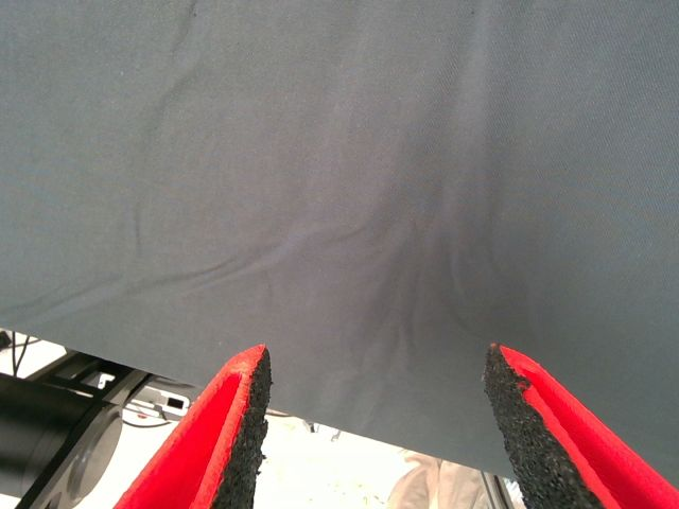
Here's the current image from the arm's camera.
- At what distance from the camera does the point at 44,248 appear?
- 23.1 centimetres
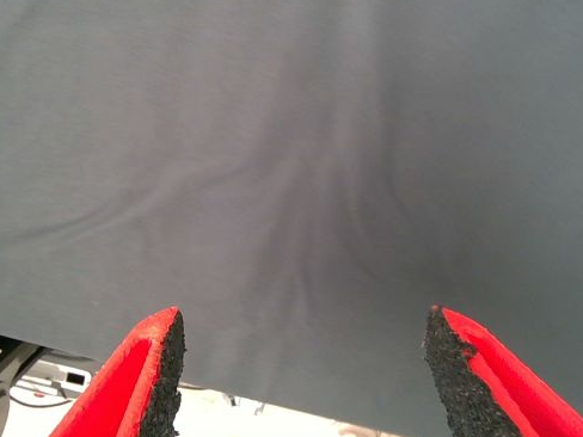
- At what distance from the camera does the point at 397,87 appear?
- 21.3 centimetres
